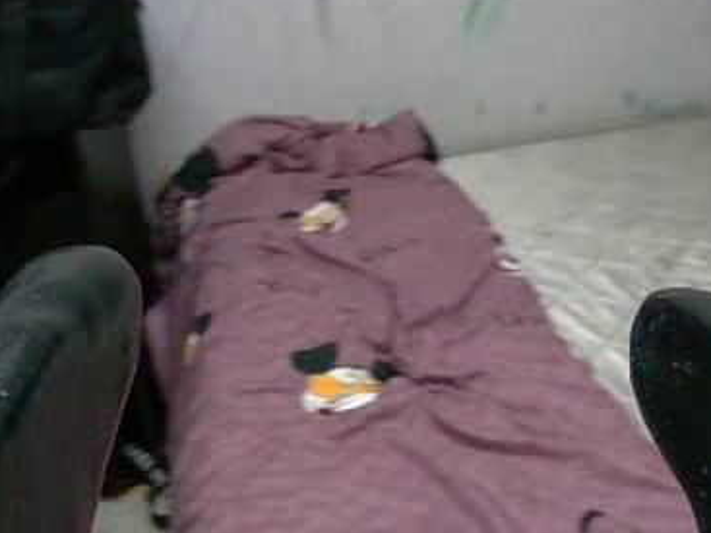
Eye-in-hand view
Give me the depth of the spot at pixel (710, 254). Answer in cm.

about 100.4 centimetres

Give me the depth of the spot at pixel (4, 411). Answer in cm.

about 6.4 centimetres

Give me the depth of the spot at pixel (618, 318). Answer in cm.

about 89.1 centimetres

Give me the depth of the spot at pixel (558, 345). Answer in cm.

about 82.3 centimetres

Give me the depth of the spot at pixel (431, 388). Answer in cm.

about 77.2 centimetres

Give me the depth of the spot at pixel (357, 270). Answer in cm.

about 101.9 centimetres

